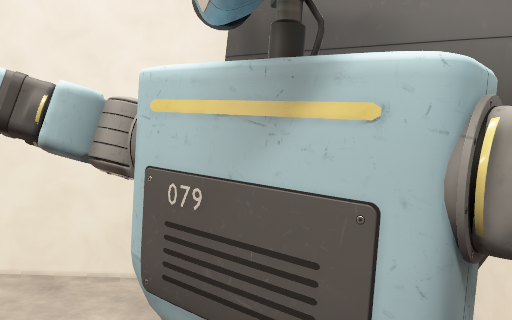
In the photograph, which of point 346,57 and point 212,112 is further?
point 212,112

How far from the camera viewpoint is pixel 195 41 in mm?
3427

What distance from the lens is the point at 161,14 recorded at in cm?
338.6

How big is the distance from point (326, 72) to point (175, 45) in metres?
3.23

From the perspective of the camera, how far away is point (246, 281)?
0.41 m

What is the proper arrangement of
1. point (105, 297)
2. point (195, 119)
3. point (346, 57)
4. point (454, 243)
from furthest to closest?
1. point (105, 297)
2. point (195, 119)
3. point (346, 57)
4. point (454, 243)

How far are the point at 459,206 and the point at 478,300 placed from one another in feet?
9.44

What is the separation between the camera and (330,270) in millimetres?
359

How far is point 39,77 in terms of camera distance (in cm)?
333.2

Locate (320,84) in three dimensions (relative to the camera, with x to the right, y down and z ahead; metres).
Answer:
(0.053, -0.062, 0.366)

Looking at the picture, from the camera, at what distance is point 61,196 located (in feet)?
11.20

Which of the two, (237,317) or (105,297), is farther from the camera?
(105,297)

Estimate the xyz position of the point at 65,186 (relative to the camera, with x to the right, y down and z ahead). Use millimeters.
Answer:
(-1468, 204, 3411)

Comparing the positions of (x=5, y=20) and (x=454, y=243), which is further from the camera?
(x=5, y=20)

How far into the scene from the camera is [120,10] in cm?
335.4

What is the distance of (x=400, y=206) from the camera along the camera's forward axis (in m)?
0.33

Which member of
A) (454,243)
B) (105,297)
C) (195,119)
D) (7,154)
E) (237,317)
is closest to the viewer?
(454,243)

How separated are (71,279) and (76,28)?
1908 millimetres

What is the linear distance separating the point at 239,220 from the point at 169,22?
3.24 metres

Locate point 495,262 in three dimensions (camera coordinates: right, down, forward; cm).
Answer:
(142.1, 60.8, 262.6)

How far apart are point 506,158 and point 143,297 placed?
123.47 inches

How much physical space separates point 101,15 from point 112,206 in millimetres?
1460

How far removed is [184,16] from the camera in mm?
3405
